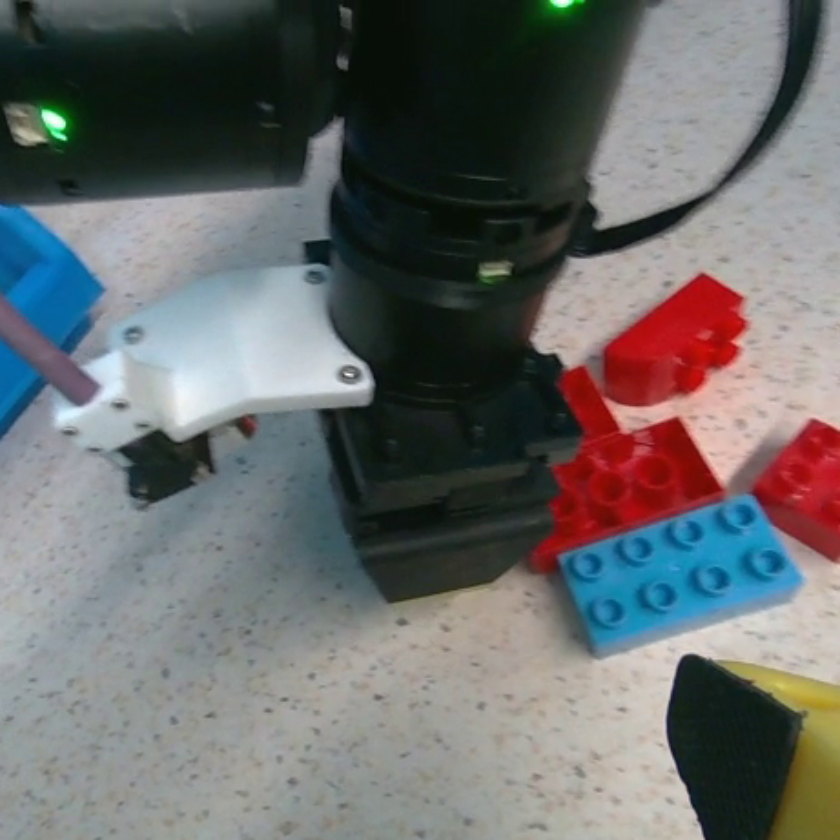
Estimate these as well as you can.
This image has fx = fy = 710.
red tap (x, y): red tap not visible
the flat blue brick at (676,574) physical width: 33mm
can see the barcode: no
